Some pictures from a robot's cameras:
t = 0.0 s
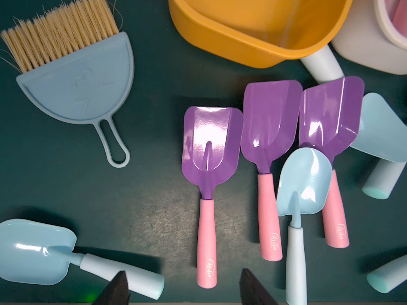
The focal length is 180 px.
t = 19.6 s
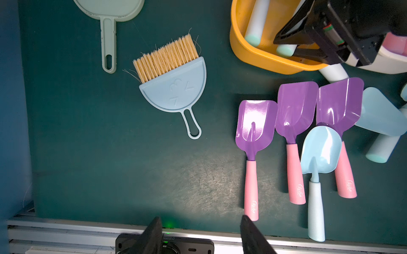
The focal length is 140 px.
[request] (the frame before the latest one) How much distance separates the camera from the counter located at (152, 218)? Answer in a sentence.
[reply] The counter located at (152, 218) sits about 22 cm away.
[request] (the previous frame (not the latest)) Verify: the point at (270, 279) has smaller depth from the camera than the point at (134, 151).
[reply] no
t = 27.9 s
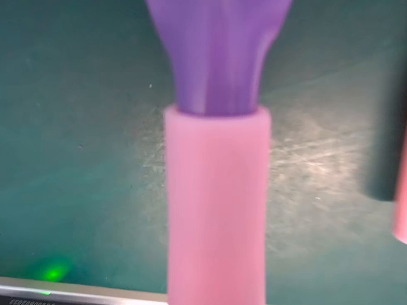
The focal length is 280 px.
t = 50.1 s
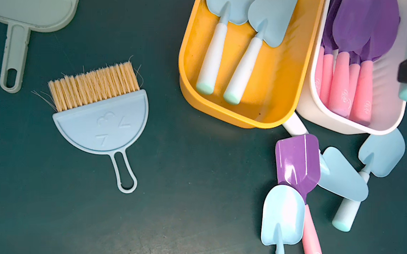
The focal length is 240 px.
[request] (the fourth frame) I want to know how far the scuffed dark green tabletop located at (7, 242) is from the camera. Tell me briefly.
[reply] Somewhere near 27 cm.
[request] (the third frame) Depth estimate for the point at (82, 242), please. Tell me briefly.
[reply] About 19 cm.
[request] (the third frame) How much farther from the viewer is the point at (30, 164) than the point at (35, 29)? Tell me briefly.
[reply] About 3 cm.
